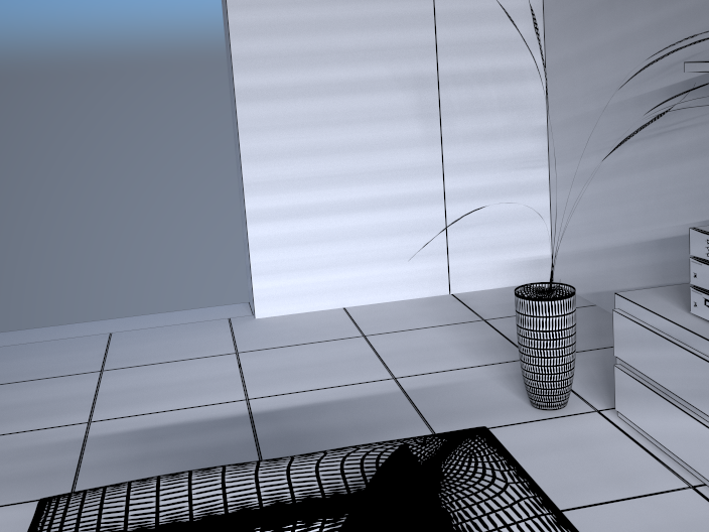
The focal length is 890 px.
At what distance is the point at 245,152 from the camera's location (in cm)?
449

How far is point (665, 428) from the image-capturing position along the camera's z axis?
9.15 feet

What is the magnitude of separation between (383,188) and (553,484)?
227 cm

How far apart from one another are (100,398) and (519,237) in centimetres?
238

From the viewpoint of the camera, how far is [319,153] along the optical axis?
4565mm

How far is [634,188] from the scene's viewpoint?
3931 millimetres

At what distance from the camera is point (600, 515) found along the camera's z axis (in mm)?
2528

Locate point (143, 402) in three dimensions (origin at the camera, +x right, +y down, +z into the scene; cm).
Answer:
(-85, 54, 364)

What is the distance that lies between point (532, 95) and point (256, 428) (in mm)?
2460

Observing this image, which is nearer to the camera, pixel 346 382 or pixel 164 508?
pixel 164 508

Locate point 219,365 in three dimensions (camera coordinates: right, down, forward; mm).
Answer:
(-603, 438, 4013)

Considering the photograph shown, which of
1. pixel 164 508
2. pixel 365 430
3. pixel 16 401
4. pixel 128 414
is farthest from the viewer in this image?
pixel 16 401

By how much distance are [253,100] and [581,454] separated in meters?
2.45

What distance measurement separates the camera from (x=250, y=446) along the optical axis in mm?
3148

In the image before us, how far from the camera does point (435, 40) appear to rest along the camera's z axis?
4.56 meters

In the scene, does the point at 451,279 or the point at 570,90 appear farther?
the point at 451,279

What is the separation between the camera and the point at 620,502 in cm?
259

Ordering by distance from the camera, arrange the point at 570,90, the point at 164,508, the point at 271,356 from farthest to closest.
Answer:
the point at 570,90
the point at 271,356
the point at 164,508

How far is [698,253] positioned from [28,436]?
246 cm

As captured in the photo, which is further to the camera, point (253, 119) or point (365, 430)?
point (253, 119)

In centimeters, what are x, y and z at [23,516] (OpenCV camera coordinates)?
(-101, 76, 279)

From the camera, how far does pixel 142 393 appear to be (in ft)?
12.3

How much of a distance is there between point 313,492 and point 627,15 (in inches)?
115
